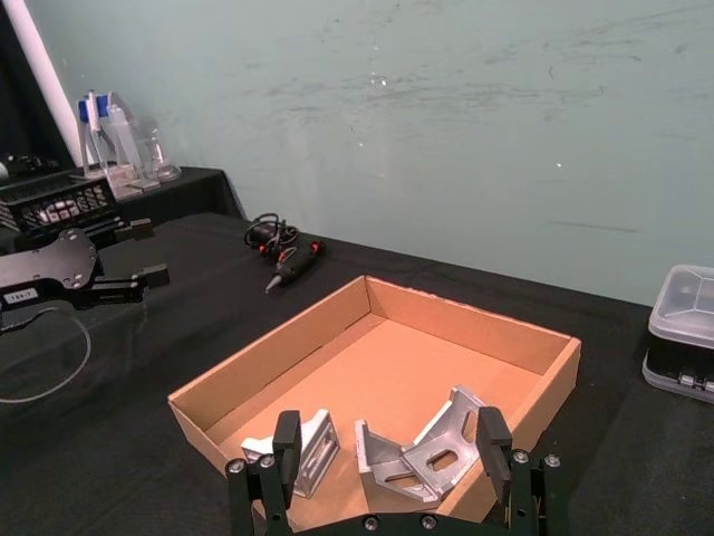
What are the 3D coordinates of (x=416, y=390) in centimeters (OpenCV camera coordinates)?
(4.5, 9.0, 32.8)

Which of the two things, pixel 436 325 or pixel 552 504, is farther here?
pixel 436 325

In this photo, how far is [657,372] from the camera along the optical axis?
28.7cm

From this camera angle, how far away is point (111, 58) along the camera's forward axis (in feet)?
5.295

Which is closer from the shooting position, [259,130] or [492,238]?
[492,238]

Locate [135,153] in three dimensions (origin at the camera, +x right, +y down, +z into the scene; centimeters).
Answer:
(-64.1, -33.6, 126.9)

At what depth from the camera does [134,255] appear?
0.713m

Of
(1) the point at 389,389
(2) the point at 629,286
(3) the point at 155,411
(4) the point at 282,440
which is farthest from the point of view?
(2) the point at 629,286

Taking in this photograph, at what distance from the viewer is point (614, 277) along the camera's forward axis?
65.6cm

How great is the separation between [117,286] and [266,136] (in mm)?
848

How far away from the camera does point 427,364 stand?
0.352 meters

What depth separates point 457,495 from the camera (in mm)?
199

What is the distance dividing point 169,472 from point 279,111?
2.998 ft

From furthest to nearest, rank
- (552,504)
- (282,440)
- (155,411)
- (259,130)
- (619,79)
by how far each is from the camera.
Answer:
1. (259,130)
2. (619,79)
3. (155,411)
4. (282,440)
5. (552,504)

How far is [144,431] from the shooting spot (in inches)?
13.22

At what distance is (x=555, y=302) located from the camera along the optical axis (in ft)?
1.317

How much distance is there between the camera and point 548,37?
58.1 centimetres

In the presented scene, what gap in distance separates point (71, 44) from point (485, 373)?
2230 mm

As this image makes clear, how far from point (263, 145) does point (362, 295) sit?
848mm

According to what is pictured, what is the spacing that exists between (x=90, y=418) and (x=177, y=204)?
99.9 cm

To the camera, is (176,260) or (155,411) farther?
(176,260)

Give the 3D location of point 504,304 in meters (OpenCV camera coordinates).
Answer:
(0.139, 0.033, 0.411)

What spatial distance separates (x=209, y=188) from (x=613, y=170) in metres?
1.083
